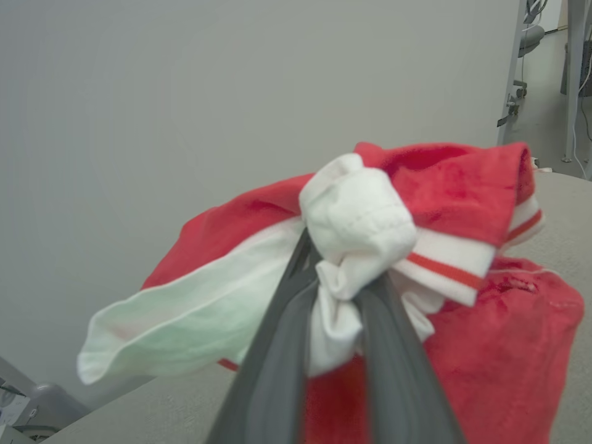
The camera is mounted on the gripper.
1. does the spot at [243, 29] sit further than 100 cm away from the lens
no
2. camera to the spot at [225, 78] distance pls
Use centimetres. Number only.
44.5
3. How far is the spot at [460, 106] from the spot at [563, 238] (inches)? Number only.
14.4
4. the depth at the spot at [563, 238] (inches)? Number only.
16.9
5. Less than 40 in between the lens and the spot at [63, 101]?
yes
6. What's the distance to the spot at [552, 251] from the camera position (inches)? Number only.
16.2
